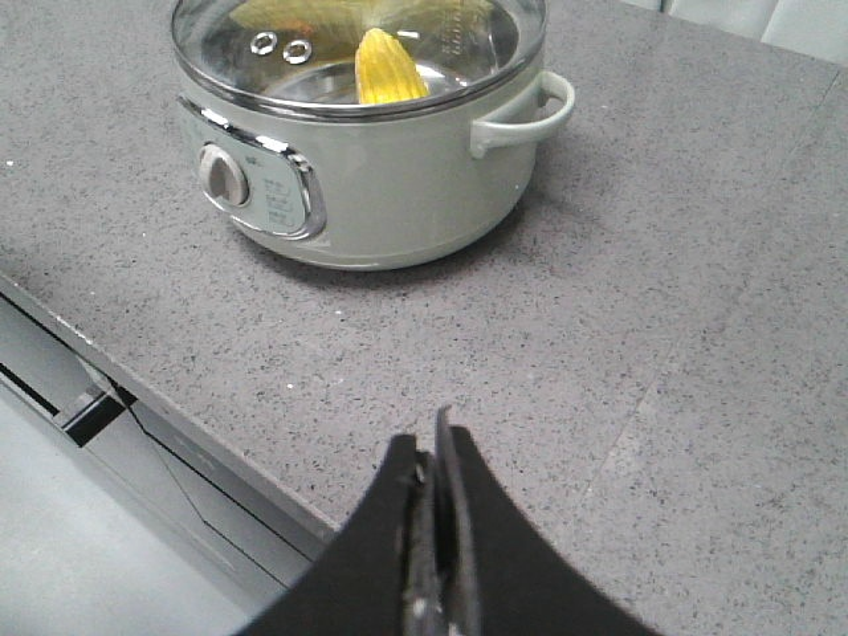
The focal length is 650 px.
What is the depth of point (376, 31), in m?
0.517
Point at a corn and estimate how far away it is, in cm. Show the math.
Location: (387, 73)
Opposite edges: (355, 69), (412, 60)
Size in pixels = √((412 - 355)² + (69 - 60)²) = 58 px
Real size ≈ 4.4 cm
Distance from the camera = focal length × real size / size in pixels = 650 × 4.4 / 58 = 49.3 cm
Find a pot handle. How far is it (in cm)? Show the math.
Location: (490, 133)
Opposite edges: (473, 156), (571, 85)
Size in pixels = √((571 - 473)² + (156 - 85)²) = 121 px
Real size ≈ 7.3 cm
Distance from the camera = focal length × real size / size in pixels = 650 × 7.3 / 121 = 39.2 cm
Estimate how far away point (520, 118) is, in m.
0.387
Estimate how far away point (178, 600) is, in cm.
105.5
